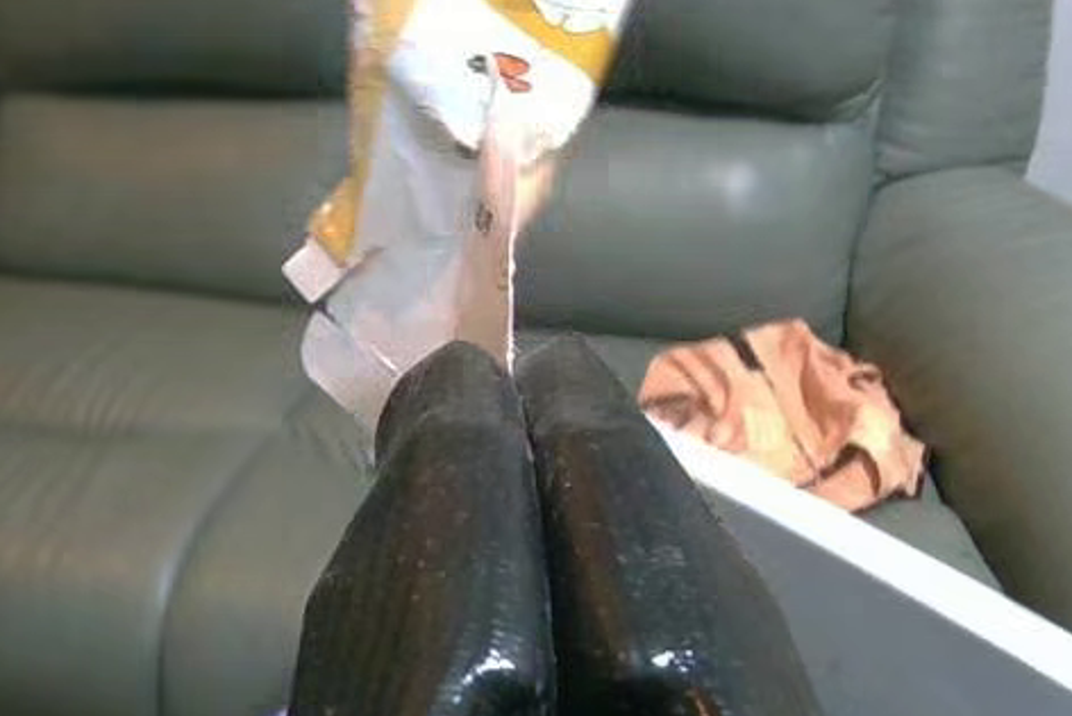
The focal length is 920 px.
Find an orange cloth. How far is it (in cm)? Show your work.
Position in the image: (773, 396)
Edges: (679, 346), (923, 462)
Span in pixels = √((923 - 679)² + (462 - 346)²) = 270 px
Physical span ≈ 21.7 cm
Depth = focal length · physical span / span in pixels = 920 · 21.7 / 270 = 73.9 cm
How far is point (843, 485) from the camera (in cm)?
70.1
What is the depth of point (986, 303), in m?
0.770
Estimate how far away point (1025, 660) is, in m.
0.315
